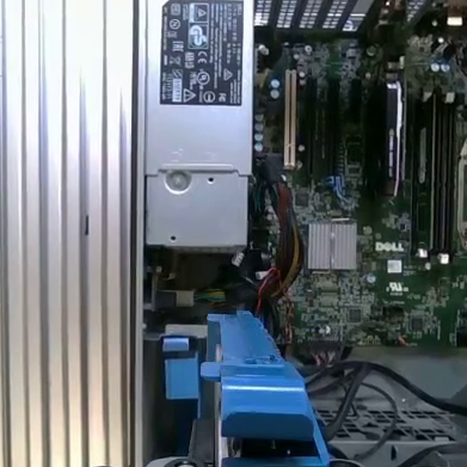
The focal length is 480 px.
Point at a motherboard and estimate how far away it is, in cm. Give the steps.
Position in the image: (435, 152)
Edges: (422, 30), (422, 344)
Apparent size = 344 - 30 = 314 px
True size ~ 28.5 cm
Distance from the camera = focal length * true size / apparent size = 480 * 28.5 / 314 = 43.6 cm
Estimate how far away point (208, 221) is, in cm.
29.2
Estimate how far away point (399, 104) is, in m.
0.361
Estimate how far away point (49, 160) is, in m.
0.455
